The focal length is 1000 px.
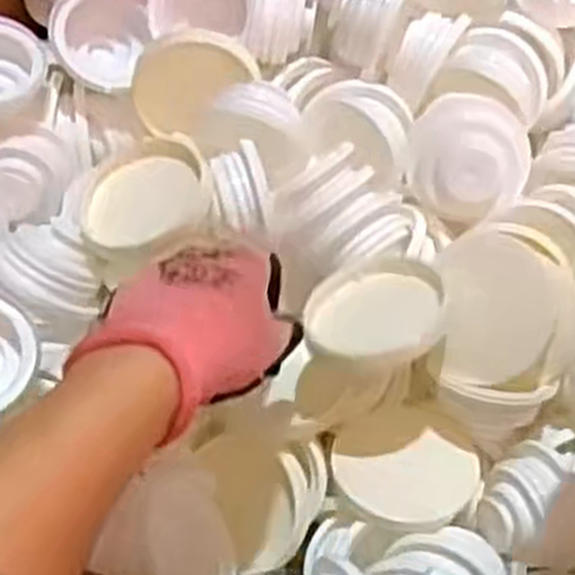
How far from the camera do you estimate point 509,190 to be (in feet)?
1.900

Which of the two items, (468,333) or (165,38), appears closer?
(468,333)

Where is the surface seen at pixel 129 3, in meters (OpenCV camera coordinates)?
(-0.105, -0.188, 0.673)

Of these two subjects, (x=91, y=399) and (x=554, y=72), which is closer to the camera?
(x=91, y=399)

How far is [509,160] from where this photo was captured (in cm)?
57.6

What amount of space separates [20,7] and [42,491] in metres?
0.424

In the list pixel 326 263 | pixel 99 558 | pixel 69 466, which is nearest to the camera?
pixel 69 466

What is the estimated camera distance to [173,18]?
2.168ft

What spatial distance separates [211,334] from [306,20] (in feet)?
0.973

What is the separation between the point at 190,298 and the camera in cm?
43.6

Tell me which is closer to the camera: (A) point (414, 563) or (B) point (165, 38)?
(A) point (414, 563)

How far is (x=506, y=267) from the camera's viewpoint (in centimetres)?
54.4

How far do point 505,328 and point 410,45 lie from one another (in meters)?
0.192

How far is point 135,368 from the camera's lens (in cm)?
40.3

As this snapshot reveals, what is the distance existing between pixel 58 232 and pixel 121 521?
182 millimetres

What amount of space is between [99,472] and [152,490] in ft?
0.499

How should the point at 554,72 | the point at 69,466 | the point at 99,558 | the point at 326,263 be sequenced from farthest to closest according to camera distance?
1. the point at 554,72
2. the point at 326,263
3. the point at 99,558
4. the point at 69,466

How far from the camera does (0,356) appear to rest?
57.3 cm

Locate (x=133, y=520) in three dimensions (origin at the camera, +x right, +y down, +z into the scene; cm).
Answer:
(-7.9, 12.0, 52.3)

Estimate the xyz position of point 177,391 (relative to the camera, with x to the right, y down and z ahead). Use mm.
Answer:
(-44, 42, 410)

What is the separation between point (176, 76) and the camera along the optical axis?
0.636 meters

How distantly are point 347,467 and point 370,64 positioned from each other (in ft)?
0.796

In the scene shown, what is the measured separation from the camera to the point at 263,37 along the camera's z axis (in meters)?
0.636
